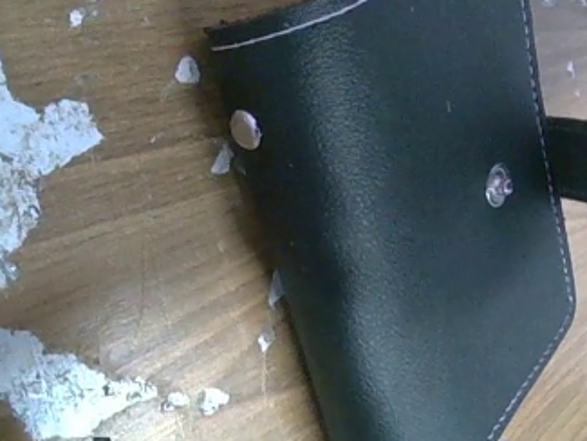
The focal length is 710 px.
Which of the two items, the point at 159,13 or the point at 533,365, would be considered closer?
the point at 159,13

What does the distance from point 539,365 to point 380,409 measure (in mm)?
55

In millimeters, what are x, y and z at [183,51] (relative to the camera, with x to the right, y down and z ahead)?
(-17, -27, 114)

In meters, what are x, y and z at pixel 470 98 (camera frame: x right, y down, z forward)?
(0.034, -0.023, 0.134)

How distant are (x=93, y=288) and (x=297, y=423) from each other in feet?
0.177

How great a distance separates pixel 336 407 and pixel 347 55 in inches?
2.57

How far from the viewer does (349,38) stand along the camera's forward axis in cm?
10.9

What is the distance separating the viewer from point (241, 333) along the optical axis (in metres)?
0.127

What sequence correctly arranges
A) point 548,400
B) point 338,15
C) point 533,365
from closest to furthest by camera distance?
point 338,15 → point 533,365 → point 548,400

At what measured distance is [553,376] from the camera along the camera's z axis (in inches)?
8.92

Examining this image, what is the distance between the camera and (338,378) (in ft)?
0.426

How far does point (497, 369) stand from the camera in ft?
0.499

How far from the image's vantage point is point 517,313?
157mm

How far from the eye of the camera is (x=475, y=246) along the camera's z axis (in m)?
0.142

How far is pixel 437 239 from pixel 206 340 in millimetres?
46

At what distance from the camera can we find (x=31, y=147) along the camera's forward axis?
0.322ft

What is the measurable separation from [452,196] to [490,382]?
0.045 meters

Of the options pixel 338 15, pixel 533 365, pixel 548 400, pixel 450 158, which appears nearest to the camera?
pixel 338 15

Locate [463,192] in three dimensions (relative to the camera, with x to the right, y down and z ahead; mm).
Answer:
(33, -5, 137)

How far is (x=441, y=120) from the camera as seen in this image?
12.8 centimetres

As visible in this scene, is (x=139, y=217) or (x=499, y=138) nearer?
(x=139, y=217)

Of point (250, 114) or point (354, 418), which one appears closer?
point (250, 114)

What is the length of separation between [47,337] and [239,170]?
4.0 centimetres
